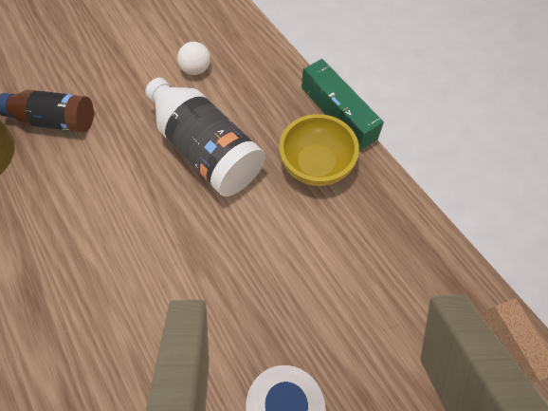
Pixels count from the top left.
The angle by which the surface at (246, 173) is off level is 90°.
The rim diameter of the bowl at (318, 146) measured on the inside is 79mm.
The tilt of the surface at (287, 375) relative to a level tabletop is 55°.
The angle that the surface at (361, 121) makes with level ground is 1°.
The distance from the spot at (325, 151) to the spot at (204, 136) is 151mm.
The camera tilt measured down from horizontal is 65°.
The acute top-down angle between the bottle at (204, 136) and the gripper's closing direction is 50°.
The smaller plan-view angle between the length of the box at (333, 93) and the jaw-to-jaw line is 59°.
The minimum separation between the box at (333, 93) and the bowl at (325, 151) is 6mm.
